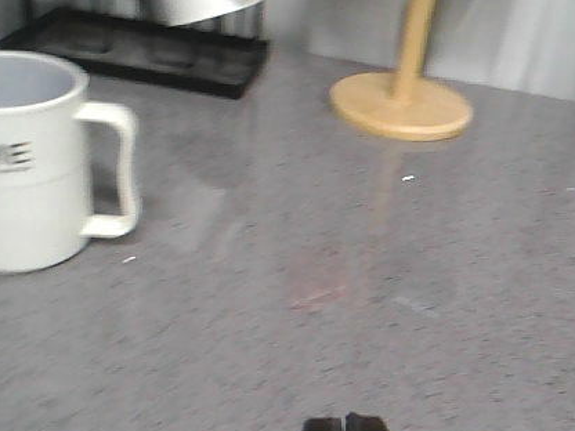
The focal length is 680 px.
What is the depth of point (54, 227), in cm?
37.7
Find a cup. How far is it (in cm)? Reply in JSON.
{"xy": [3, 115], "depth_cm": 32.9}
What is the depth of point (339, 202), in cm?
49.7
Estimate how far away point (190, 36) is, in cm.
72.5
